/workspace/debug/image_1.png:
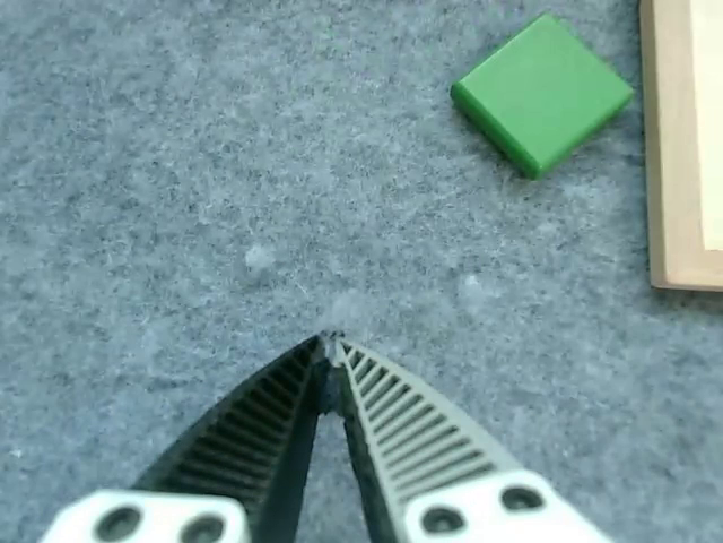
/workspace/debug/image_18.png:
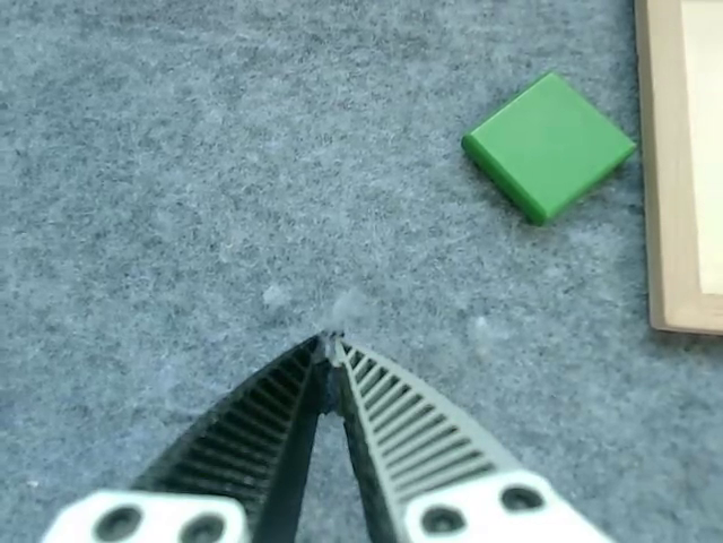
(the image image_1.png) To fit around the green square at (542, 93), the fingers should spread 0.036 metres.
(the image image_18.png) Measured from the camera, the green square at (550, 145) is 0.147 metres away.
